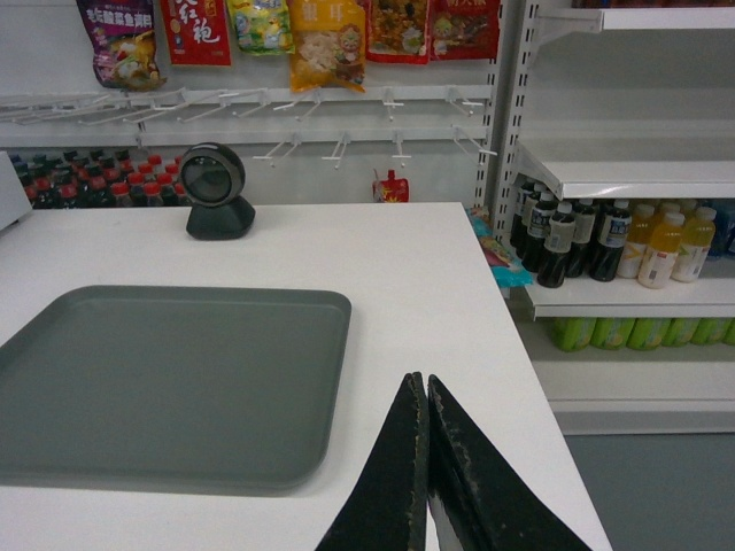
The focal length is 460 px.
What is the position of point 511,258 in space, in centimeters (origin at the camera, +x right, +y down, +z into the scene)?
(31.7, -5.7, 106.4)

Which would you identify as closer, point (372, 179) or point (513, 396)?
point (513, 396)

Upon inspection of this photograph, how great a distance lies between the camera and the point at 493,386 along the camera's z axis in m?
0.430

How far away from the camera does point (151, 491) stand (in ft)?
1.135

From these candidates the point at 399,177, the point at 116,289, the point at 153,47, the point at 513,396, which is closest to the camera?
the point at 513,396

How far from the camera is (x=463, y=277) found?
0.599 meters

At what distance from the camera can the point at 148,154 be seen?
119.3 cm

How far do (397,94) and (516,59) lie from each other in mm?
297

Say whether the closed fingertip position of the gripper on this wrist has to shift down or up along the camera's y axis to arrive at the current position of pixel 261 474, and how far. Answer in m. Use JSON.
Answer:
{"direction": "down", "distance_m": 0.122}

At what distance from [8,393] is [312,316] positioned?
0.293 metres

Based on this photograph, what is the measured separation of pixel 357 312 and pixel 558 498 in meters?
0.278

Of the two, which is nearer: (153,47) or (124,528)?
(124,528)

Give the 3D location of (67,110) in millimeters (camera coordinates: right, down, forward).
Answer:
(-756, -424, 1119)

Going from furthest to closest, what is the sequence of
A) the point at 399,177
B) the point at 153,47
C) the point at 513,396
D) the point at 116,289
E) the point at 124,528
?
the point at 399,177
the point at 153,47
the point at 116,289
the point at 513,396
the point at 124,528

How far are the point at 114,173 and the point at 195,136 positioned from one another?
0.217 m

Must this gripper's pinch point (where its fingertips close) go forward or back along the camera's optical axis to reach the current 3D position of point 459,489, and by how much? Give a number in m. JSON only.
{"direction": "back", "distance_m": 0.029}

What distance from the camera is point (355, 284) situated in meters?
0.583

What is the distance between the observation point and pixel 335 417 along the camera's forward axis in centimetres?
39.4

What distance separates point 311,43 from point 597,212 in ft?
2.535

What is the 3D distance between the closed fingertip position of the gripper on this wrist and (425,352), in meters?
0.373

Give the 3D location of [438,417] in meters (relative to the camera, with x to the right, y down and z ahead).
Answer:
(0.011, 0.025, 0.084)

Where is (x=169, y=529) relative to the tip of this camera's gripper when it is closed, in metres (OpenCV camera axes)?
(-0.151, 0.148, 0.213)

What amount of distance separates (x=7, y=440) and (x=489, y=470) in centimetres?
45.6

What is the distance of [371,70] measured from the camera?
1094 mm

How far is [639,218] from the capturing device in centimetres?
107.8

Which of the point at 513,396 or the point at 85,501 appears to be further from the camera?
the point at 513,396

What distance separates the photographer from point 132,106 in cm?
111.8
